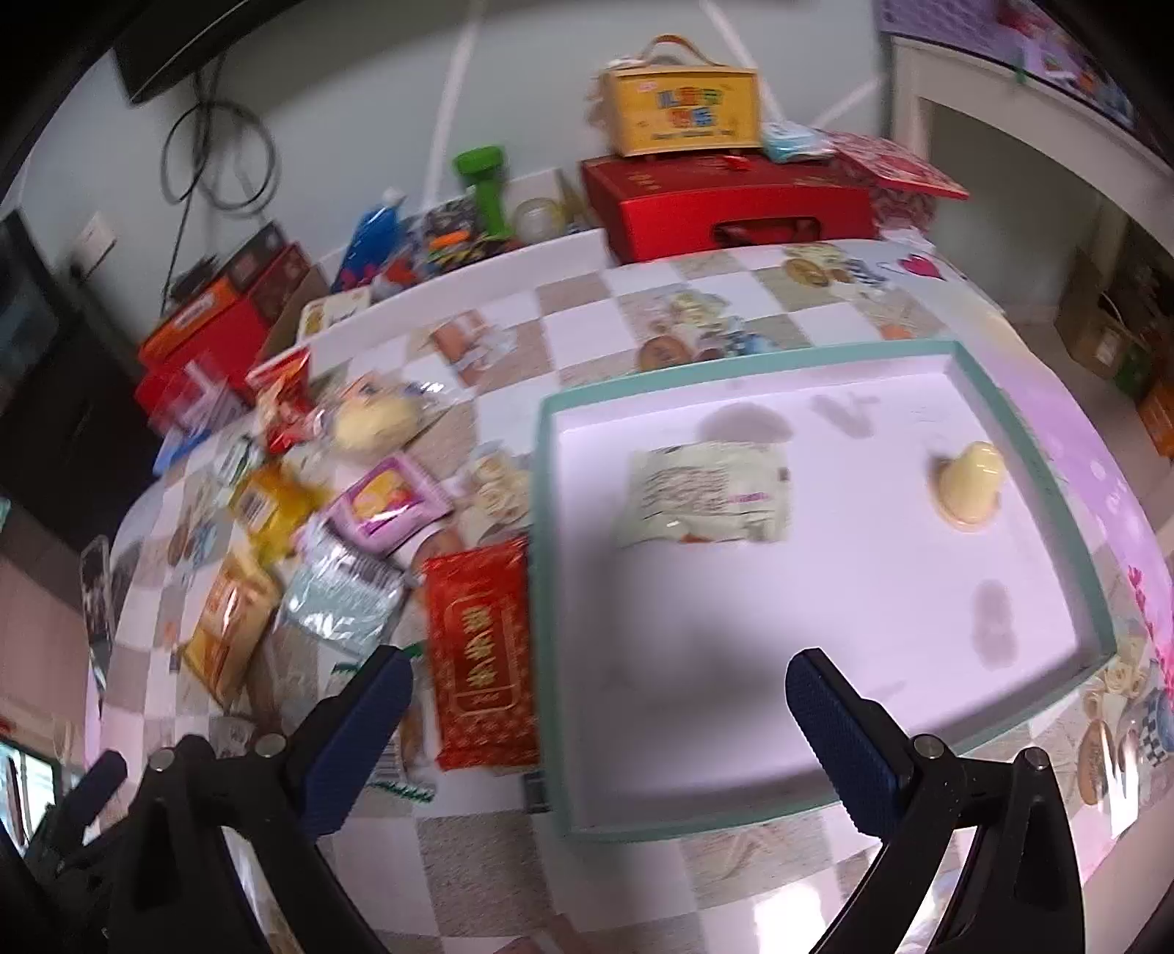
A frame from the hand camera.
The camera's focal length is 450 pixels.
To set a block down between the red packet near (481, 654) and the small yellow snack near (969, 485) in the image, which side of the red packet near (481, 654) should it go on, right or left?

right

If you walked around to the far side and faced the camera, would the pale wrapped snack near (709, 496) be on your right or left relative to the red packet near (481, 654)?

left

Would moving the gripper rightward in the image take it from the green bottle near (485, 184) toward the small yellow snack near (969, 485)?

yes

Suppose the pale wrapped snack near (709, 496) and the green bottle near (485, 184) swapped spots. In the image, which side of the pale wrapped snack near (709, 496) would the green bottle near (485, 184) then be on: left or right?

right

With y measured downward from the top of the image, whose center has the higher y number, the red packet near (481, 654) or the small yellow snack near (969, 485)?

the red packet

